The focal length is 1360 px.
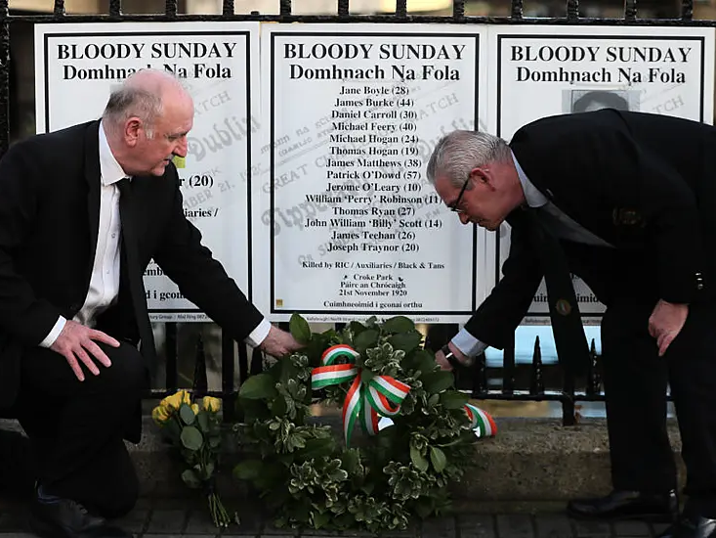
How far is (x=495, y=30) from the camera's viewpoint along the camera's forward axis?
445cm

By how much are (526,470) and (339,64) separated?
58.4 inches

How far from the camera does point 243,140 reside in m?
4.53

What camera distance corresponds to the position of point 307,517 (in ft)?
14.0

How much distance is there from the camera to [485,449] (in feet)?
14.9

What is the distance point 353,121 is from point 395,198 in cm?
29

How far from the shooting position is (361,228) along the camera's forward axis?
180 inches

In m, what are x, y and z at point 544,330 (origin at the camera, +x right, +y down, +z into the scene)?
(0.67, 0.22, 4.86)

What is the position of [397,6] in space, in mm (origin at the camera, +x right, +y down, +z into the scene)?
(127, -855, 4433)

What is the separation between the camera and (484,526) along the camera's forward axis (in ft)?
14.4

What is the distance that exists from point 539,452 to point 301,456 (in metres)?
0.84

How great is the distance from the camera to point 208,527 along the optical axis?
4360 millimetres

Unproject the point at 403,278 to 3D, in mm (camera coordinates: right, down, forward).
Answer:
(155, 31, 4592)

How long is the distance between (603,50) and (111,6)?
1615 mm

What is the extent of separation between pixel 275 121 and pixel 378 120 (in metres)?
0.34

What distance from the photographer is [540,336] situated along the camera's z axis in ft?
16.0

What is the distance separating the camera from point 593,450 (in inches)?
178

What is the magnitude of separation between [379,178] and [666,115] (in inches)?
37.8
